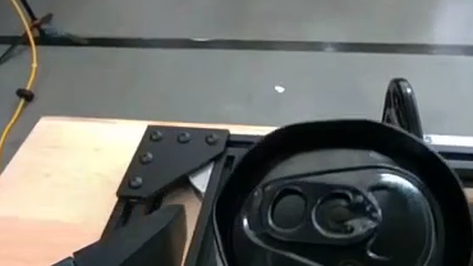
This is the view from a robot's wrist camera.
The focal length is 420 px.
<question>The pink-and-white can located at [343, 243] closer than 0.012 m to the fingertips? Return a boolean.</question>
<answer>False</answer>
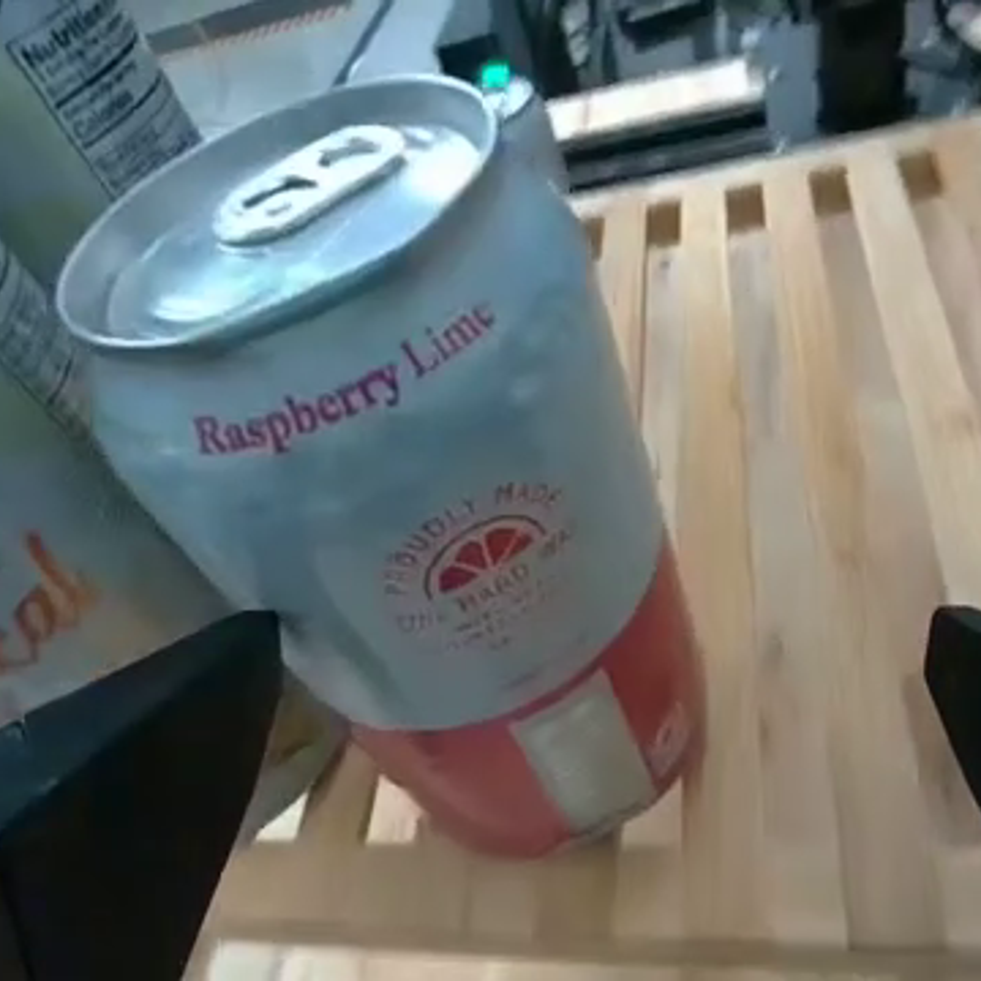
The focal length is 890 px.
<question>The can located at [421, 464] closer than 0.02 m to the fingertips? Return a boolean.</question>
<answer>False</answer>
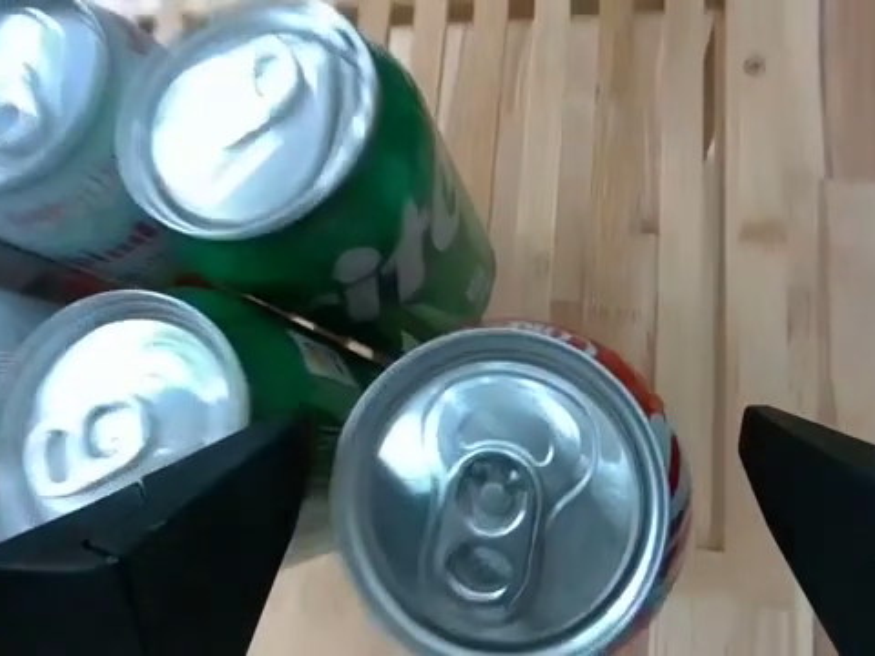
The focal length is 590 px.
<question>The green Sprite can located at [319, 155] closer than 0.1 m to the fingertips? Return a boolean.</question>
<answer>True</answer>
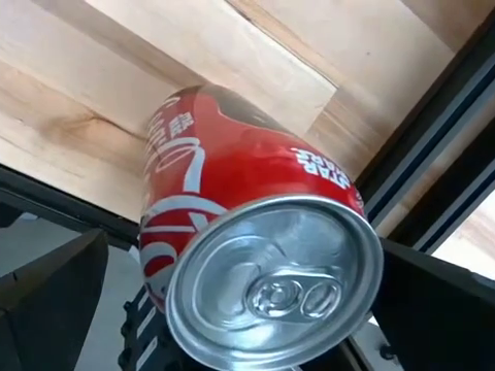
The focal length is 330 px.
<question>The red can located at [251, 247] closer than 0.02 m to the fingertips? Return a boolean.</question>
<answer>False</answer>
